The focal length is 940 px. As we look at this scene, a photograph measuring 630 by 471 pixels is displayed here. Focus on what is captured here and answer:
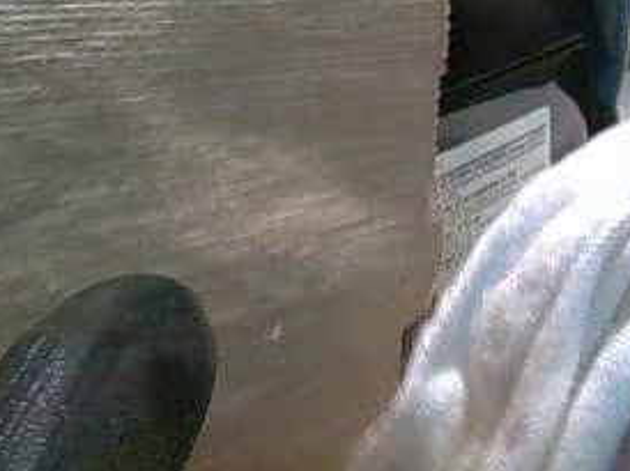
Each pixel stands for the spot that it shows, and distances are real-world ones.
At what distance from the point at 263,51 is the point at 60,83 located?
40 millimetres

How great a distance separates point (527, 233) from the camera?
92 mm

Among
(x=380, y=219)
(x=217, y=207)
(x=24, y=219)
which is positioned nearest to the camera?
(x=24, y=219)

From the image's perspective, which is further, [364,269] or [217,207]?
[364,269]

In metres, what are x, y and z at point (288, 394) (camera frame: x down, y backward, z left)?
(0.033, -0.195, 0.005)

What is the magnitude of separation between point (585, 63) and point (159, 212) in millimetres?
159

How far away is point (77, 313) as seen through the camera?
0.087 metres

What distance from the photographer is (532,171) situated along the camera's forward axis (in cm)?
25.4

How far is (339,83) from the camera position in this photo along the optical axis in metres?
0.186

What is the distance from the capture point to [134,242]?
6.45 inches

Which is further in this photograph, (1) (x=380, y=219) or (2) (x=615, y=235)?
(1) (x=380, y=219)

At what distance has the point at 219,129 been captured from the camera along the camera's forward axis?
17.1 cm

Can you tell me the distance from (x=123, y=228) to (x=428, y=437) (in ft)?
0.272

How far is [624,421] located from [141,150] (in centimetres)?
10.7

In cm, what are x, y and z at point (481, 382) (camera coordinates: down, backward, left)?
(1.4, -9.0, -1.6)

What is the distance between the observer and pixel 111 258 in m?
0.162

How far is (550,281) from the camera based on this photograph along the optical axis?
0.085 meters

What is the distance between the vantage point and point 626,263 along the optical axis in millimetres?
80

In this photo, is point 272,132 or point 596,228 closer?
point 596,228

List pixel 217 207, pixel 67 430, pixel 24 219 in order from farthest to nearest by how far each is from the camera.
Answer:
1. pixel 217 207
2. pixel 24 219
3. pixel 67 430

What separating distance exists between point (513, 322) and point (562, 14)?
0.631 feet

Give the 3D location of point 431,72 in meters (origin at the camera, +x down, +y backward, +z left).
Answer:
(-0.035, -0.200, -0.025)

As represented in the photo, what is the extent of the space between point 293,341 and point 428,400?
9.8 cm
